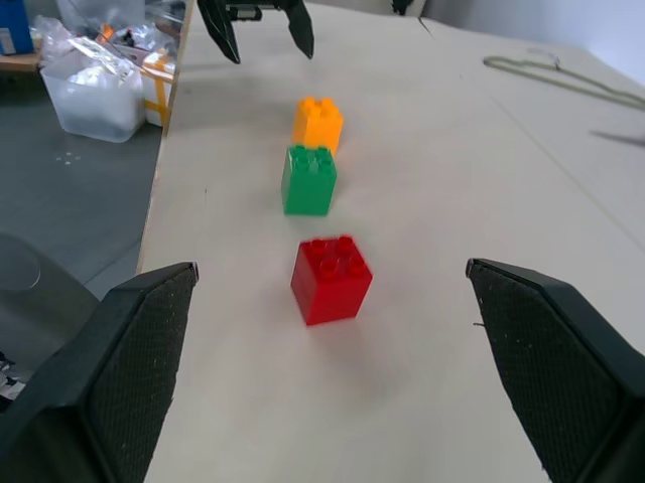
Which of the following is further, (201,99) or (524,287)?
(201,99)

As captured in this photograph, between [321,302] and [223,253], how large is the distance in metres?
0.08

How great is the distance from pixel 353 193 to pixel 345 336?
0.14 m

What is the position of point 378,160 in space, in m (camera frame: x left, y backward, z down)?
(-0.057, -0.366, -0.073)

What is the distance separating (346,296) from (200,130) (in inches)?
8.83

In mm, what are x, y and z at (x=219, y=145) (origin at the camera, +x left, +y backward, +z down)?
(85, -345, -82)

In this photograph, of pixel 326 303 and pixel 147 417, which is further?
pixel 326 303

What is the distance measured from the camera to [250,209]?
0.29m

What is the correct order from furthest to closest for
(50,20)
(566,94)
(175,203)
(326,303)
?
1. (50,20)
2. (566,94)
3. (175,203)
4. (326,303)

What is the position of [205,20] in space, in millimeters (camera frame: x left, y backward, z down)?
(102, -358, -200)

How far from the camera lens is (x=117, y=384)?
6.2cm

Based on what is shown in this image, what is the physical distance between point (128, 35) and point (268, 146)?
1.55m

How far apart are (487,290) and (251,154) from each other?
0.912ft

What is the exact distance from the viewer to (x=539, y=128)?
1.600 feet

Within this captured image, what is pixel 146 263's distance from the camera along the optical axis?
0.785ft

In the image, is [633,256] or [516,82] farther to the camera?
[516,82]

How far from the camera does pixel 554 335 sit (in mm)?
70

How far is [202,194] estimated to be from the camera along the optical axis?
0.29m

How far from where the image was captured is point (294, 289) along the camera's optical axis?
238mm

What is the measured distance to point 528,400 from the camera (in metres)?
0.08

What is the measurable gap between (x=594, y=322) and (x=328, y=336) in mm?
167

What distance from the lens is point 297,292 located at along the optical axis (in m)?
0.23

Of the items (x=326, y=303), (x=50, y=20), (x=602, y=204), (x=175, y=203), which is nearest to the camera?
(x=326, y=303)
